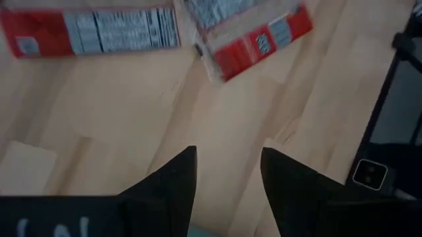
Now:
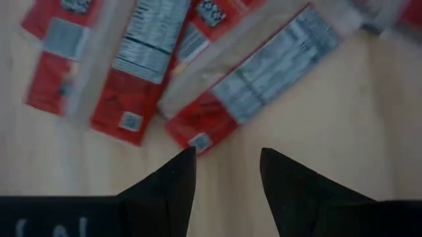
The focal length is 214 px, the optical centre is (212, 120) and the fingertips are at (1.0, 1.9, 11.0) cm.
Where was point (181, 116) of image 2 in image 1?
[20, 14]
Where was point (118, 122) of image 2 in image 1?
out of view
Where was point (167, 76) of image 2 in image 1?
out of view
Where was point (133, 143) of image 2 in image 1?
out of view
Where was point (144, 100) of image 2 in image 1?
out of view
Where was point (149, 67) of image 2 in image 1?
out of view
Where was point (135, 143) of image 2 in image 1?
out of view
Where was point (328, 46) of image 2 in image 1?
[168, 42]
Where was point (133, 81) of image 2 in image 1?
out of view
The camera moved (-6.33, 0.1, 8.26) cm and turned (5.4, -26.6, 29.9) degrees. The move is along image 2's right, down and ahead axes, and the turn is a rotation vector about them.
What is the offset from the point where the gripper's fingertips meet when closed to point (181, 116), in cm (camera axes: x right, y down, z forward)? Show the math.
Match in image 1: (20, 14)
Lens distortion: small
With the camera's turn undone = (20, 14) rotated by (-5.4, 26.6, -29.9) degrees = (139, 119)
Shift in x = 139 − 181 = -42 px
Pixels from centre = 139 − 212 = -73 px
Depth = (focal length × move right − pixels from centre × move ahead) ÷ shift = (214 × (-6.33) − (-73) × 8.26) ÷ (-42) = (-1354.62 − (-602.98)) ÷ (-42) = -751.64 ÷ (-42) = 17.9 cm
Right of the camera = (x − centre x) × depth ÷ focal length = (181 − 212) × 17.9 ÷ 214 = -2.6 cm
Down from the camera = (y − centre y) × depth ÷ focal length = (116 − 120) × 17.9 ÷ 214 = -0.3 cm
From the fingertips = (right, down, depth) − fingertips = (-2.6, -0.3, 17.9) − (1.0, 1.9, 11.0) = (-3.6, -2.2, 6.9) cm
If I closed now, would that point be between the fingertips? no
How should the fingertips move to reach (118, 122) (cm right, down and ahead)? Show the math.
Match in image 1: out of view, so can't triangulate
Estimated depth ≈ 15.6 cm
Right of the camera = (x − centre x) × depth ÷ focal length = (118 − 212) × 15.6 ÷ 214 = -6.9 cm
Down from the camera = (y − centre y) × depth ÷ focal length = (122 − 120) × 15.6 ÷ 214 = 0.1 cm
From the fingertips = (right, down, depth) − fingertips = (-6.9, 0.1, 15.6) − (1.0, 1.9, 11.0) = (-7.9, -1.8, 4.6) cm
If I closed now, would that point be between the fingertips? no
